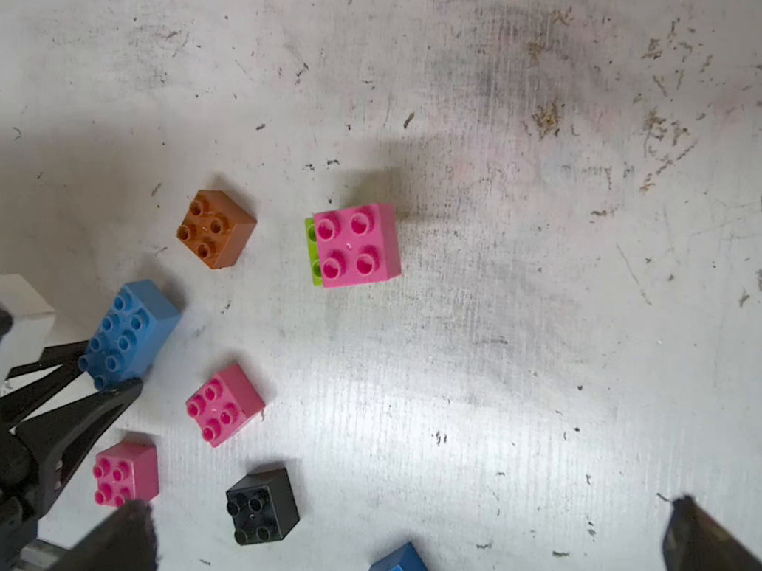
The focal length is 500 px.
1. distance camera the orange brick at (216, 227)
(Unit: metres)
0.285 metres from the camera.
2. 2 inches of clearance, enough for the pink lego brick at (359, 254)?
Yep
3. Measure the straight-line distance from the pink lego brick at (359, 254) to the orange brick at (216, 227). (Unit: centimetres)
My estimate is 11.6 centimetres.
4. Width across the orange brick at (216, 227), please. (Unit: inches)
Around 1.5 inches across.
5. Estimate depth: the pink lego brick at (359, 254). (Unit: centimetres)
I'd say 21.4 centimetres.
